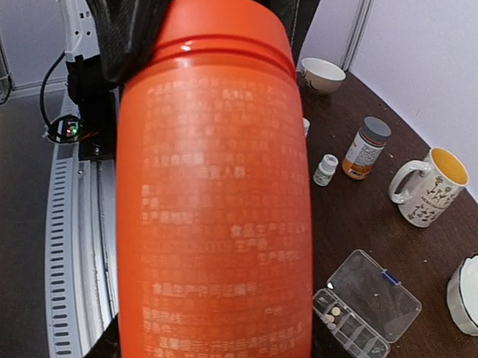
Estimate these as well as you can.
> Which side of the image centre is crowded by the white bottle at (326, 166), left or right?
Right.
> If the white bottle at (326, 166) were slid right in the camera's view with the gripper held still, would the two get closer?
No.
